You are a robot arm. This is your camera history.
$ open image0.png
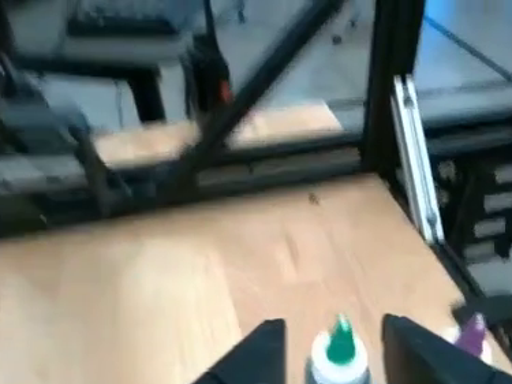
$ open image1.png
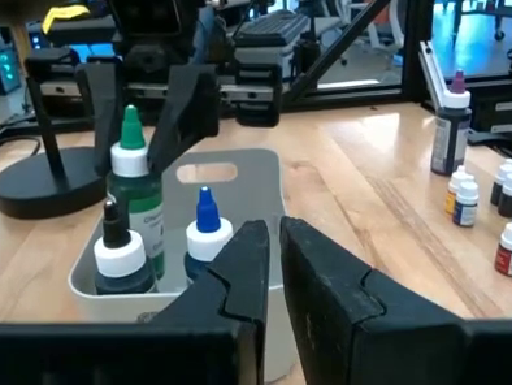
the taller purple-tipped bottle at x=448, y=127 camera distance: 0.464 m
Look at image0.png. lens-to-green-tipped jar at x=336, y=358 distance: 0.211 m
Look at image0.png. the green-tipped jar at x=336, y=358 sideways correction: right 0.012 m
